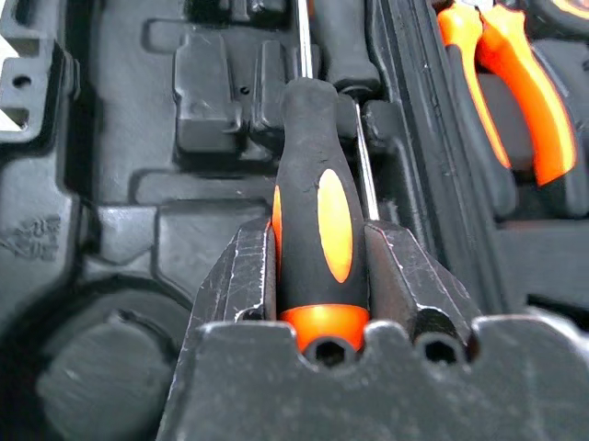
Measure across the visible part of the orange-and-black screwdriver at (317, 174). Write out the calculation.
True span: about 1.9 cm
Endpoints: (277, 177), (350, 173)
Span in pixels = sqrt((350 - 277)^2 + (177 - 173)^2) = 73 px
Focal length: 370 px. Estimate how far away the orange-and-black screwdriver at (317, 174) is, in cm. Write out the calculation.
Distance from the camera = focal length * true span / span in pixels = 370 * 1.9 / 73 = 9.6 cm
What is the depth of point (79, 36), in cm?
13.8
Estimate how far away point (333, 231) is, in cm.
8.1
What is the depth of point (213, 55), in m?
0.134
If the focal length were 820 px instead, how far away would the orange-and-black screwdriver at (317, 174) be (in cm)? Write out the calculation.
Distance from the camera = focal length * true span / span in pixels = 820 * 1.9 / 73 = 21.3 cm
